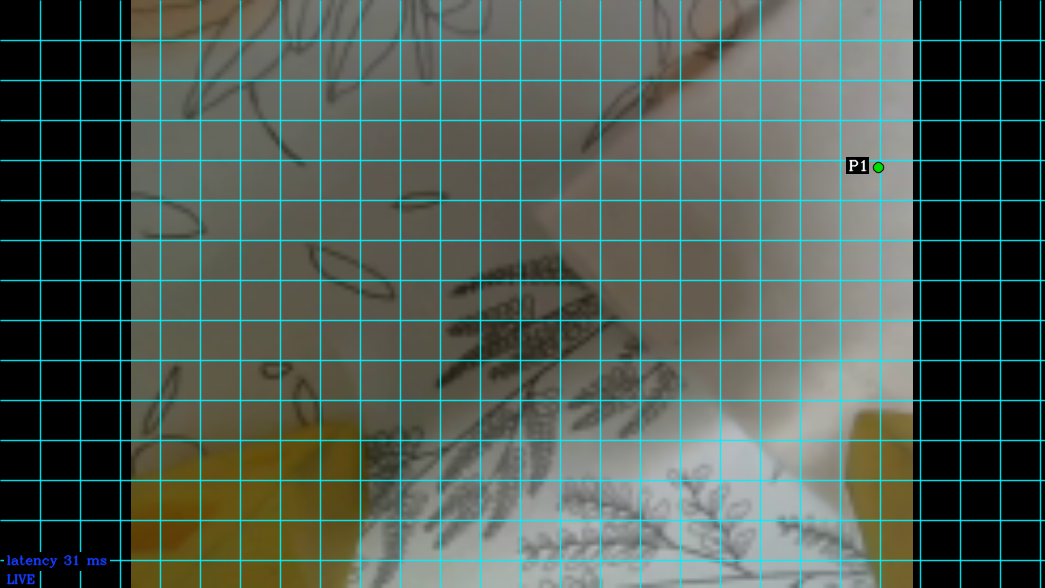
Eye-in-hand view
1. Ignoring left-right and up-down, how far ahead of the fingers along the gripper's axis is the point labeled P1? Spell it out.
three centimetres
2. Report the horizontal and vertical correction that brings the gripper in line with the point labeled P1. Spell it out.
right by five centimetres, up by three centimetres
